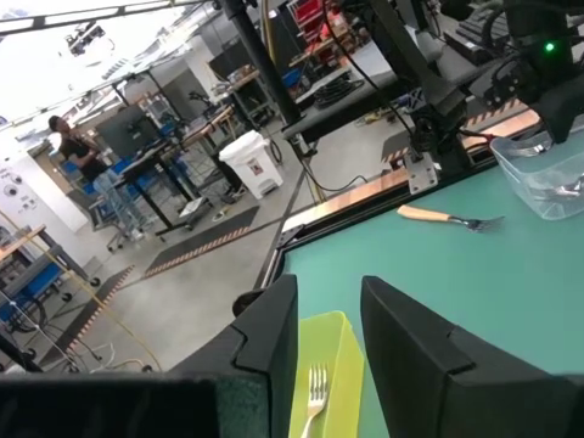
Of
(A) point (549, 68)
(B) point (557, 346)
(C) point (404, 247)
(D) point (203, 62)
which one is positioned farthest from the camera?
(D) point (203, 62)

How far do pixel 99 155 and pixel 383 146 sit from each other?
10.543 ft

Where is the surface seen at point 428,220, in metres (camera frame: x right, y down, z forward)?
(0.221, 0.003, 0.634)

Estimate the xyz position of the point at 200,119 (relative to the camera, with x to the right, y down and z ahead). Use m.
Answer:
(-1.254, -1.352, 5.388)

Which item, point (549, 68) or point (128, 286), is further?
point (128, 286)

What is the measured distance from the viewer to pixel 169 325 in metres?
3.003

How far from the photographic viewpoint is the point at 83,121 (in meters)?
5.325

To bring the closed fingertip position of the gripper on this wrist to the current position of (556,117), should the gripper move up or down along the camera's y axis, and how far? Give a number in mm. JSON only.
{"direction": "up", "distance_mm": 141}

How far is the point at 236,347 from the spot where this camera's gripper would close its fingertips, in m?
0.048

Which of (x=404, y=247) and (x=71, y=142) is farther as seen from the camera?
(x=71, y=142)

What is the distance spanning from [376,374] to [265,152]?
4016 millimetres

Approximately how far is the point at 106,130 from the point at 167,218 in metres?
1.271

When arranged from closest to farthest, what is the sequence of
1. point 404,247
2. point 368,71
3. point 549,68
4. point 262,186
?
point 549,68
point 404,247
point 368,71
point 262,186

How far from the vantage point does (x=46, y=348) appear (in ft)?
11.961

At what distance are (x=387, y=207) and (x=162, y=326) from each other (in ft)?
8.987

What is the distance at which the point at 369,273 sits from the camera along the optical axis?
61.2 centimetres

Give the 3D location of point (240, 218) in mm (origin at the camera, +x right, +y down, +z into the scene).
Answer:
(-539, -6, 4114)

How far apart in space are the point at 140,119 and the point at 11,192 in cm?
209.1

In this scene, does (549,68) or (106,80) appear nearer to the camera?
(549,68)

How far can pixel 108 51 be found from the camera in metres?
5.118

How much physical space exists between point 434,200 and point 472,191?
0.208 ft

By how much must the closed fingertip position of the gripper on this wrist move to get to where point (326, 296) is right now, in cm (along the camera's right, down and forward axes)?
(4.4, 10.3, 51.6)

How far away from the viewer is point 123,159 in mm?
4509

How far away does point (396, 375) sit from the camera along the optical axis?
0.079 metres

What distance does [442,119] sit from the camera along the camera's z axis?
622 mm

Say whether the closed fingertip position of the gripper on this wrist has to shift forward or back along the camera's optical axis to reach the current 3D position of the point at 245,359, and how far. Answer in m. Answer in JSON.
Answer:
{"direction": "back", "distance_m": 0.048}

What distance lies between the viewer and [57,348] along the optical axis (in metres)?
3.400
